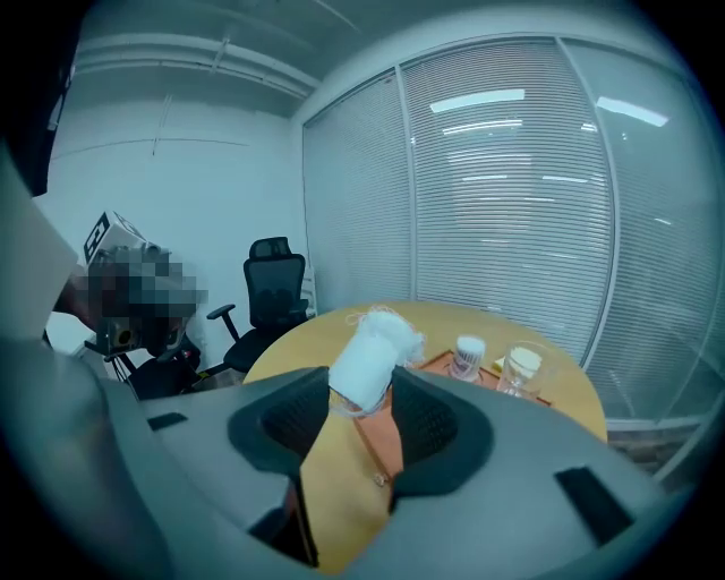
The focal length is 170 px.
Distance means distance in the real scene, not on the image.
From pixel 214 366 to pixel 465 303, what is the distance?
205.4cm

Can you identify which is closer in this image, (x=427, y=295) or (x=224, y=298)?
(x=427, y=295)

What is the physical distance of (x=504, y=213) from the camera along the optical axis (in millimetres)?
641

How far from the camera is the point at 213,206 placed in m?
1.066

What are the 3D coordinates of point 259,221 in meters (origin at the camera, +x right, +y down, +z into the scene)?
(-0.952, -0.579, 1.373)

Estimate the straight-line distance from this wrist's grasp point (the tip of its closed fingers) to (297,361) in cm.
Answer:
42.3

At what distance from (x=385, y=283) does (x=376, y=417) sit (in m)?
0.938

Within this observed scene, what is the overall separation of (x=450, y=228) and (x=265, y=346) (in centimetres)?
132.3

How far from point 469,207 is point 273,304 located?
142.3 centimetres

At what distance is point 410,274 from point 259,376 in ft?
2.984

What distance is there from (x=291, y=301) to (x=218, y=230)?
0.883m

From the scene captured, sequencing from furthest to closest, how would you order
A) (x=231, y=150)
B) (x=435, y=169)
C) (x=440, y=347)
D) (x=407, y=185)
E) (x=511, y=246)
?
(x=231, y=150), (x=407, y=185), (x=435, y=169), (x=511, y=246), (x=440, y=347)

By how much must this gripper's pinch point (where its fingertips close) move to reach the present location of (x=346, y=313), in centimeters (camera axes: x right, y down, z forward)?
(-8.0, 8.5, 70.9)

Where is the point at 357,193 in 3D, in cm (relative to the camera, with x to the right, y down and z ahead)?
(-4.8, -65.8, 114.2)

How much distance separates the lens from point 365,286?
1.285 metres

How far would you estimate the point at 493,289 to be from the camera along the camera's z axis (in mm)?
750

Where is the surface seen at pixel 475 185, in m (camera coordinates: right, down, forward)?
(0.551, -0.494, 0.691)

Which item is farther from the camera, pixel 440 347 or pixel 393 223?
pixel 393 223

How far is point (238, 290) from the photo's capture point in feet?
4.291

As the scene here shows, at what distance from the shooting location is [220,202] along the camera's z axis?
109.8 cm

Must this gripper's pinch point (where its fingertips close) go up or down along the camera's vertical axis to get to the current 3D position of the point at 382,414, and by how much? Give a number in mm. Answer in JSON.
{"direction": "down", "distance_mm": 194}

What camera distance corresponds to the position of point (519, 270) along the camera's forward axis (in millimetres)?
651

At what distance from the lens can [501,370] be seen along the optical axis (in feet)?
1.106

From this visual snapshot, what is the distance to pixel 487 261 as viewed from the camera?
74.3 centimetres

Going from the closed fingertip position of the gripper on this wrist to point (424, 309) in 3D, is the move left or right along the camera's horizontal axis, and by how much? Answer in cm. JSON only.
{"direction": "right", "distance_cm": 30.8}

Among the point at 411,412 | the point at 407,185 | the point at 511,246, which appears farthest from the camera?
the point at 407,185

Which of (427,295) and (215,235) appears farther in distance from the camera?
(215,235)
